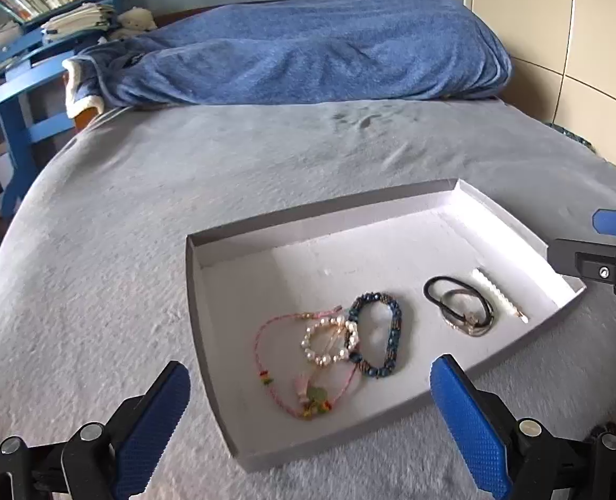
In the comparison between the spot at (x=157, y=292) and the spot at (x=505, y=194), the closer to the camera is the spot at (x=157, y=292).
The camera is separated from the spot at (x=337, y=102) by 0.826 meters.
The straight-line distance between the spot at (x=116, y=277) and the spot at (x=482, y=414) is 0.304 meters.
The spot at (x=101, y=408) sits 0.170 meters from the camera.
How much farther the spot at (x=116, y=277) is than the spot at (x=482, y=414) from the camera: 0.200 meters.
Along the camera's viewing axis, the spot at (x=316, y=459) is 0.152 meters out.
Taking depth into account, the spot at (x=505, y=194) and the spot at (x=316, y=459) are 0.410 meters apart.
